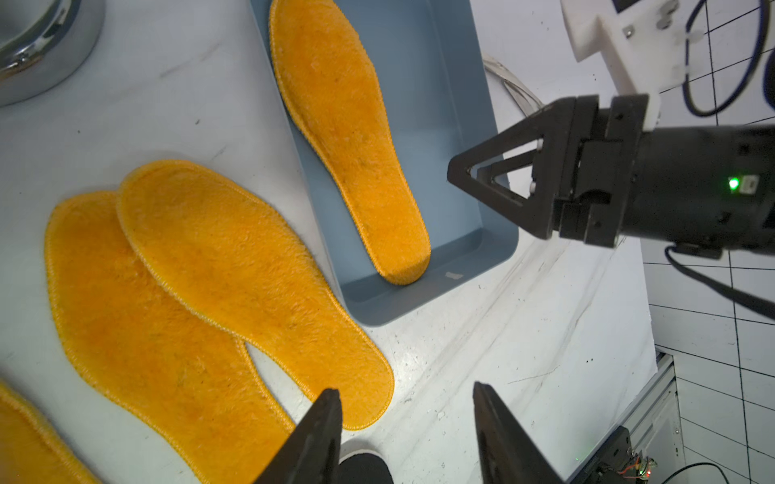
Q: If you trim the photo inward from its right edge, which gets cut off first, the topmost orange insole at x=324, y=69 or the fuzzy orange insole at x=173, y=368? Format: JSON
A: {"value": "the topmost orange insole"}
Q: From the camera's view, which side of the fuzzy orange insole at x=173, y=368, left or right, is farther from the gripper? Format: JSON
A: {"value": "left"}
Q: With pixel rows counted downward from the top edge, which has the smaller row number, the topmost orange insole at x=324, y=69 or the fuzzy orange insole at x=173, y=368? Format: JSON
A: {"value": "the topmost orange insole"}
